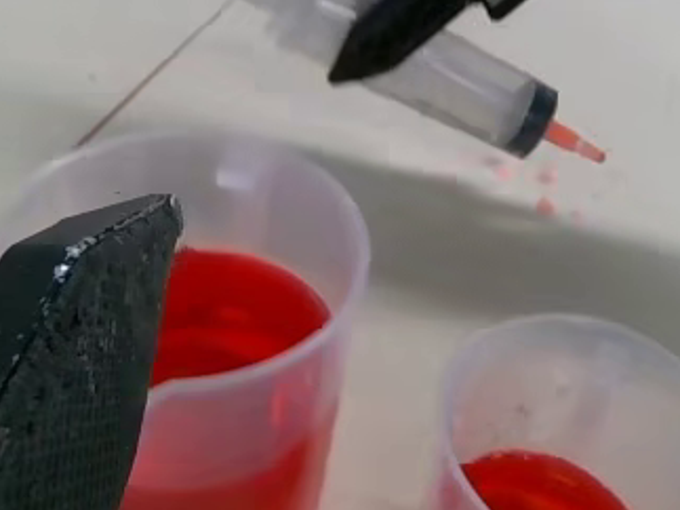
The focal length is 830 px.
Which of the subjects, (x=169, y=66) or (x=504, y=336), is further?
(x=169, y=66)

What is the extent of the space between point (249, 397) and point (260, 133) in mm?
247

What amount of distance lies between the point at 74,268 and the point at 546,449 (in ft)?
0.668

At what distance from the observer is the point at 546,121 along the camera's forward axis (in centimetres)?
34.2

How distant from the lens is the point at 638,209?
0.408 meters

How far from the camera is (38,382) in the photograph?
6.8 cm

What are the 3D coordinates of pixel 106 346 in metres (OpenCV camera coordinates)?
(-0.022, 0.008, 0.080)

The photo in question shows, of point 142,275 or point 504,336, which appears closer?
point 142,275

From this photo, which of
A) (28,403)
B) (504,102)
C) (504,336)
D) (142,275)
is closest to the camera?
(28,403)

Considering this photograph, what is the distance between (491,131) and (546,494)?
15.8 centimetres

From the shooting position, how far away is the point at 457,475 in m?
0.198

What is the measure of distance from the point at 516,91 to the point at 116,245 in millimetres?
276

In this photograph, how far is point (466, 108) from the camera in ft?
1.111

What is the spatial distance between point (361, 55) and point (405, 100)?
36 millimetres

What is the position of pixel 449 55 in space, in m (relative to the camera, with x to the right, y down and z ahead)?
(0.044, -0.080, 0.329)

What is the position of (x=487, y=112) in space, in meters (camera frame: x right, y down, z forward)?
(0.061, -0.059, 0.339)

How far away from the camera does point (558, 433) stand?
0.249 meters

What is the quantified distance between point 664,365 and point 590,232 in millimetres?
173

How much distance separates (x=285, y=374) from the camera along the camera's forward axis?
0.625 ft

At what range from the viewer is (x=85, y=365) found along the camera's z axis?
0.076 meters

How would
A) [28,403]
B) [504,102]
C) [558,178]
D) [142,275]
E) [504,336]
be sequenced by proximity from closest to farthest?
[28,403]
[142,275]
[504,336]
[504,102]
[558,178]

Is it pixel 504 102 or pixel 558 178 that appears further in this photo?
pixel 558 178

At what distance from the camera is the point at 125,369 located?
0.276 ft
